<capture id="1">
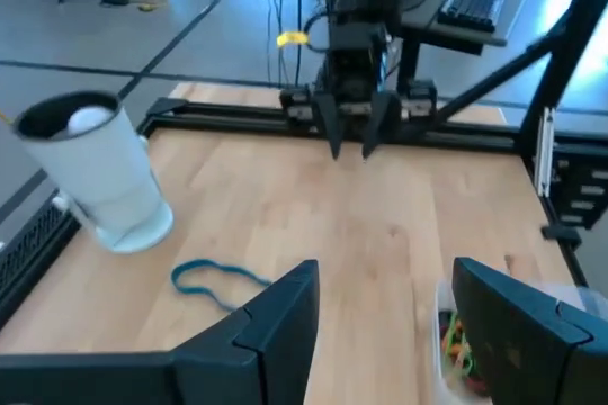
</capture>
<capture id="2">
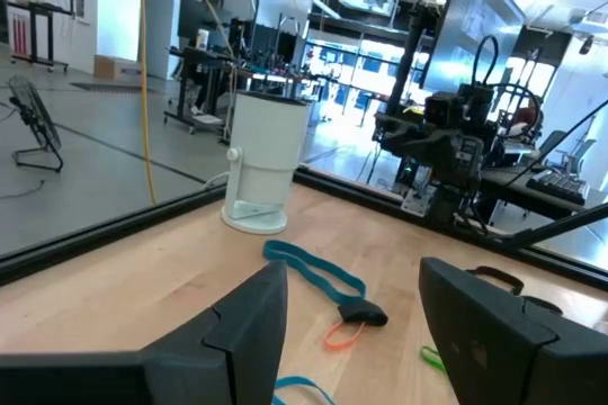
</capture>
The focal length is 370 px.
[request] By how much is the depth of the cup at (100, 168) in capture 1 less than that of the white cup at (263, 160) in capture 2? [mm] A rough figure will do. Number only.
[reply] 94
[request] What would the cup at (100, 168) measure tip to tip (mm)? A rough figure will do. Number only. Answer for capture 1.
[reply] 216
